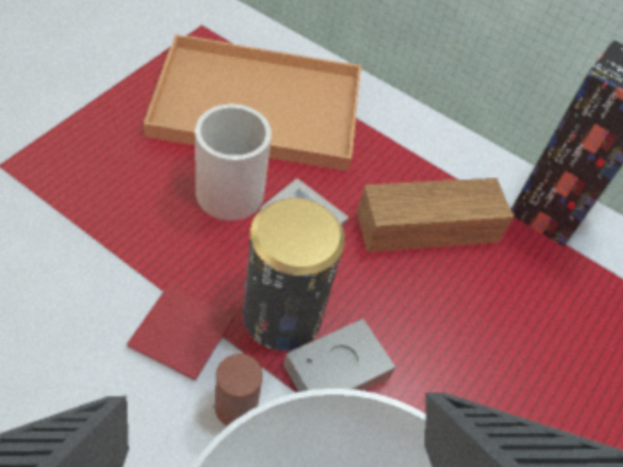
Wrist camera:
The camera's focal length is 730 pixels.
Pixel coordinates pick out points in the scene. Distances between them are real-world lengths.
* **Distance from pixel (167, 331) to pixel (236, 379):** 98 mm
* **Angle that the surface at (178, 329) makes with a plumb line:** 90 degrees
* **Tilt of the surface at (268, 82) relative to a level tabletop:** 0 degrees
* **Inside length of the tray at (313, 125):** 195 mm
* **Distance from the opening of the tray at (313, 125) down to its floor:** 15 mm
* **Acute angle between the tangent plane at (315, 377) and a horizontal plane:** 1 degree
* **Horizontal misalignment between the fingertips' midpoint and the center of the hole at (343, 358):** 209 mm
